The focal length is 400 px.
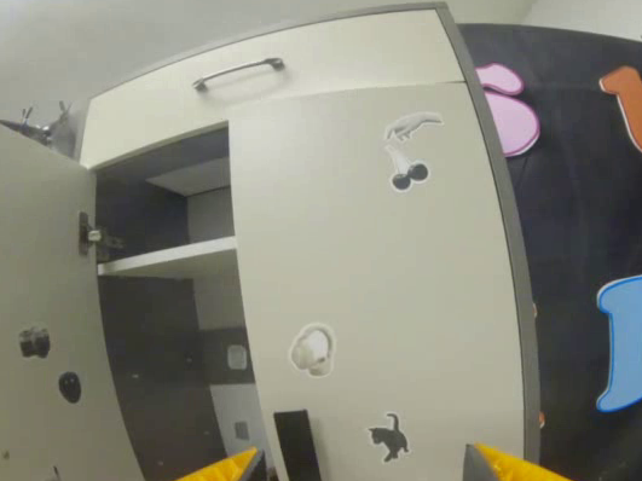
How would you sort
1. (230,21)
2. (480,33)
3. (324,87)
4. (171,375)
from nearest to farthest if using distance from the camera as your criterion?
(324,87), (171,375), (480,33), (230,21)

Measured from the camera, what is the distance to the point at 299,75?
0.422 meters

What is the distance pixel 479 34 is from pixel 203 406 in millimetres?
1006

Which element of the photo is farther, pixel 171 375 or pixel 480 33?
pixel 480 33

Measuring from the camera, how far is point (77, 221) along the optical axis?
42.8cm

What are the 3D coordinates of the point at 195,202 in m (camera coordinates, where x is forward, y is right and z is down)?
(0.712, -0.236, -0.086)

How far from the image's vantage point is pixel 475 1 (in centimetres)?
166.3

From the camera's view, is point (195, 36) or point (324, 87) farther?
point (195, 36)

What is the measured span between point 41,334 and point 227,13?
70.78 inches

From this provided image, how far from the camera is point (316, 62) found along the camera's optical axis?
0.422m

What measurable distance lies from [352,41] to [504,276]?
350 millimetres

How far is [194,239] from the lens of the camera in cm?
70.0

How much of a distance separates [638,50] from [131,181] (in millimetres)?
1136

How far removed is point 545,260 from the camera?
62.6 cm

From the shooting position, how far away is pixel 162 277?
1.946 feet

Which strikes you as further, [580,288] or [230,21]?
[230,21]

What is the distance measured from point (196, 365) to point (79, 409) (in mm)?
293

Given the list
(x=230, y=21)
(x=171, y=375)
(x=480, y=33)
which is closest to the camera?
(x=171, y=375)

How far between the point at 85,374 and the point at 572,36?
45.05 inches

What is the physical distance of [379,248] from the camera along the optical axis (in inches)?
12.95

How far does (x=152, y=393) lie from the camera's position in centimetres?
49.3

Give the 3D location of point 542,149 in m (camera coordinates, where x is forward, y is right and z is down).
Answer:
(0.641, 0.408, -0.210)

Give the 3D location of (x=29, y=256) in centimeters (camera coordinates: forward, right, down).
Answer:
(34.1, -31.6, 0.6)
